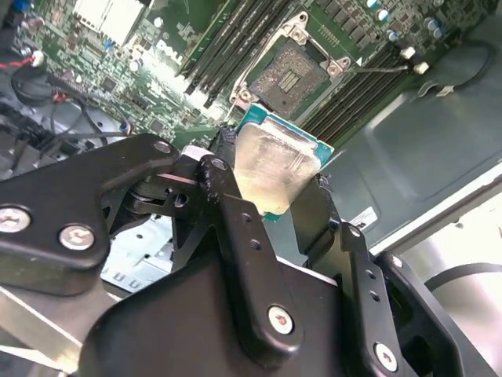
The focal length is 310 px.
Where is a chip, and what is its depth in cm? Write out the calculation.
Position in the image: (293, 75)
Opposite edges: (269, 63), (308, 97)
Apparent size = √((308 − 269)² + (97 − 63)²) = 52 px
True size ≈ 4.9 cm
Distance = focal length × true size / apparent size = 310 × 4.9 / 52 = 29.2 cm
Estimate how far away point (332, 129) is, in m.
0.320
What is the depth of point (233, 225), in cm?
8.1
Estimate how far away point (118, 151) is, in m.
0.090
